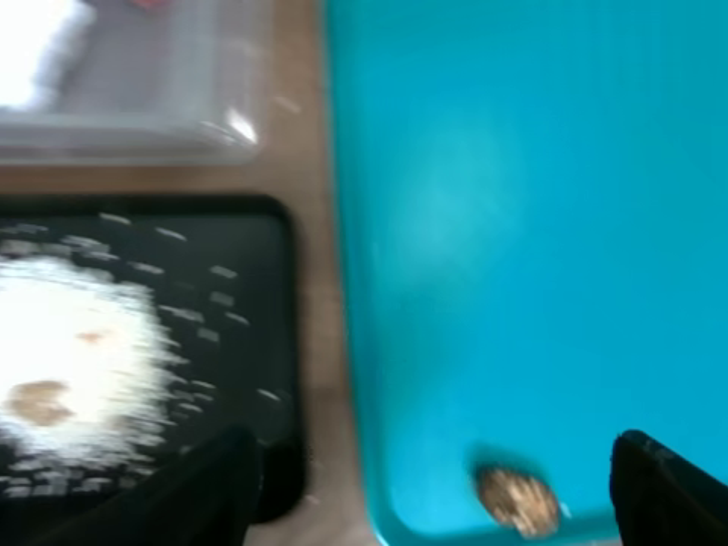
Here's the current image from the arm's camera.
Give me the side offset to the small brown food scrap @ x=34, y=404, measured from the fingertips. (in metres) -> left 0.236 m
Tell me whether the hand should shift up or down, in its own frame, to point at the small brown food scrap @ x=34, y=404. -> down
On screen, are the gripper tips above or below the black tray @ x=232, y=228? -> below
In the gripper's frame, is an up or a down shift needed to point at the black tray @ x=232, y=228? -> down
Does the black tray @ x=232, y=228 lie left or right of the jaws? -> left
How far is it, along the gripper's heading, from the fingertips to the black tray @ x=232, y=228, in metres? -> 0.210 m
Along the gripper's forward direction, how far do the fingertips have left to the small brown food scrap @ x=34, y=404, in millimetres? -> 151 mm
